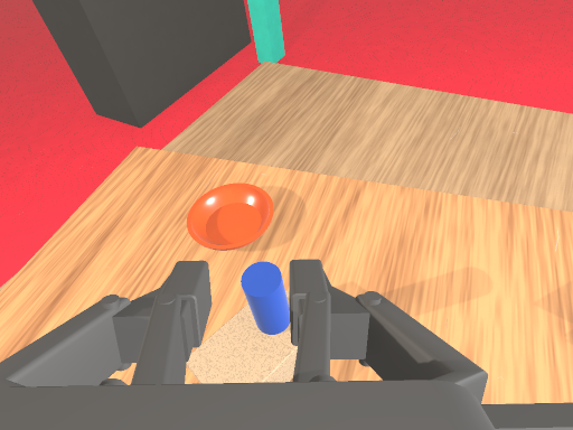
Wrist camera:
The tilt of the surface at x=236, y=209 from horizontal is 0 degrees.
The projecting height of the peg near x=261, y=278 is 3.7 centimetres.
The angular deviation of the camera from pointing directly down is 43 degrees.
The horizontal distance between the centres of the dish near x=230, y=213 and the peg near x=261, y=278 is 9.4 centimetres.
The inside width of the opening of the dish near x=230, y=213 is 5.5 centimetres.
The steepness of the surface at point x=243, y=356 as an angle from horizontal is 0 degrees.
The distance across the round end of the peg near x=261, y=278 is 1.8 centimetres.
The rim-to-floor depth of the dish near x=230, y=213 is 1.0 centimetres.
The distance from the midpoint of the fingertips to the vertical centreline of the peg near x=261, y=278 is 2.1 centimetres.
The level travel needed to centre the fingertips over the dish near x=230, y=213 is 11.5 centimetres.
